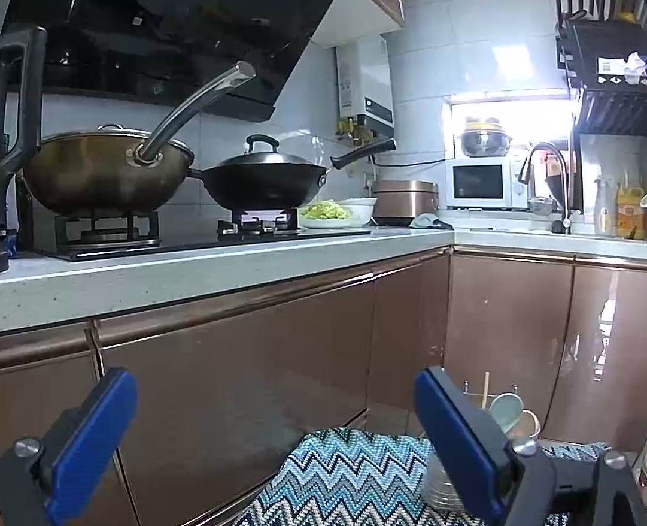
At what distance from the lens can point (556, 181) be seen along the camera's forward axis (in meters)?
1.40

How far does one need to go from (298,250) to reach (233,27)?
0.65 metres

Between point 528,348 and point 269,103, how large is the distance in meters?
1.21

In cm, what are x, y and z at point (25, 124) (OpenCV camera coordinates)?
(-27.2, -13.3, 24.0)

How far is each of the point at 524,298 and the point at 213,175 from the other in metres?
1.03

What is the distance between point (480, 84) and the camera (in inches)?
62.64

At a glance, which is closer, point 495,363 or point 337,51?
point 495,363

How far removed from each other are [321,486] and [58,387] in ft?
1.27

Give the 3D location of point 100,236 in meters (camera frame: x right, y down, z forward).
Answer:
(-0.384, -0.048, 0.553)

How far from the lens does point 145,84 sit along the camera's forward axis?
0.79 metres

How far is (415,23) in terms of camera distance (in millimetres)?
1709

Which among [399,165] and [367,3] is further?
[399,165]

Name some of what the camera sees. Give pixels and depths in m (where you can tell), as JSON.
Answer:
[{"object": "white counter", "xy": [101, 281], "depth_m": 0.302}, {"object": "holder", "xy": [442, 485]}]

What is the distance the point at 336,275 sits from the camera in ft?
2.09

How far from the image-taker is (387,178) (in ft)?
6.34

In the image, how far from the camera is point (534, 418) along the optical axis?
392mm

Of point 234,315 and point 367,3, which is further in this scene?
point 367,3

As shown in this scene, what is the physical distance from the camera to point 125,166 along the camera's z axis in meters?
0.46
